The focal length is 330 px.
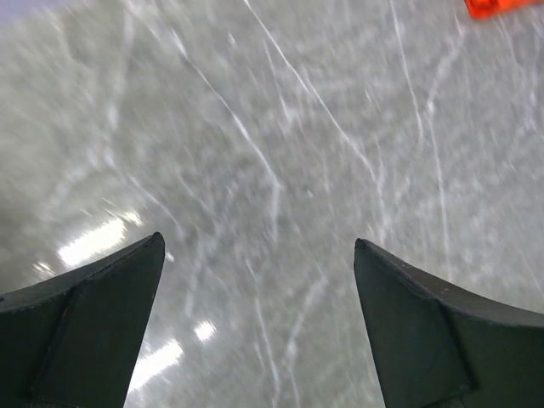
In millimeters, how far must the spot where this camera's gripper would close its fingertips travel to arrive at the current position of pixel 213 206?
228

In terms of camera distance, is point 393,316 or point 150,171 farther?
point 150,171

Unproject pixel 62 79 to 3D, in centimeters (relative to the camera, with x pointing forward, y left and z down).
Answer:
(32.4, 20.5, -12.5)

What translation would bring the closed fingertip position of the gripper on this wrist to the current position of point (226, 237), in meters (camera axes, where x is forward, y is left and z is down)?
(0.224, 0.044, 0.017)

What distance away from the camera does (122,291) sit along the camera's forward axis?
0.109m

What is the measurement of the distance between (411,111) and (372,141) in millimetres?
81

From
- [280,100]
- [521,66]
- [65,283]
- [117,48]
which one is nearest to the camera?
[65,283]

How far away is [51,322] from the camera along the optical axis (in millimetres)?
74

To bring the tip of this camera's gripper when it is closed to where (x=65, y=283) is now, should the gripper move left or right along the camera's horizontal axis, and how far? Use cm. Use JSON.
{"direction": "left", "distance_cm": 5.0}

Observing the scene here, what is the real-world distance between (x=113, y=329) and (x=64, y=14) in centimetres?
35.5

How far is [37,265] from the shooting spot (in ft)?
1.028

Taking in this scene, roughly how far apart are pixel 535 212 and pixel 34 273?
2.305 ft

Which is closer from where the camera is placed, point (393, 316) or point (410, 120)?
point (393, 316)

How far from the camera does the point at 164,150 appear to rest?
354 mm

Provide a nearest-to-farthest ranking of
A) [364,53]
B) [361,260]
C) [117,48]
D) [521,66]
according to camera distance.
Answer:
[361,260]
[117,48]
[364,53]
[521,66]

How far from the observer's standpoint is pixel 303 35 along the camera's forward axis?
411 millimetres

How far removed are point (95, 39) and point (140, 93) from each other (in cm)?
6.7

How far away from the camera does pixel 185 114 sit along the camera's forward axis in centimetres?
36.3

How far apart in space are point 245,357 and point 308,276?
0.117 meters

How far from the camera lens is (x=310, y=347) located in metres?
0.403

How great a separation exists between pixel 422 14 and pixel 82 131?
1.568ft

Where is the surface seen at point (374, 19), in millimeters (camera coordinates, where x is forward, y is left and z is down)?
(448, -141, -254)

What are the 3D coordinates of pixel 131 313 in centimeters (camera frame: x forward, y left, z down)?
(11.5, 4.9, 3.7)

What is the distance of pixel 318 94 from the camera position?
1.366ft

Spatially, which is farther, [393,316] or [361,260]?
[361,260]

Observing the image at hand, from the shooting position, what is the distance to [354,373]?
422mm

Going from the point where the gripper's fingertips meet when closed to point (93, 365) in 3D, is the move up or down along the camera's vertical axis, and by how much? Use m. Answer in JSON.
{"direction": "down", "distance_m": 0.027}
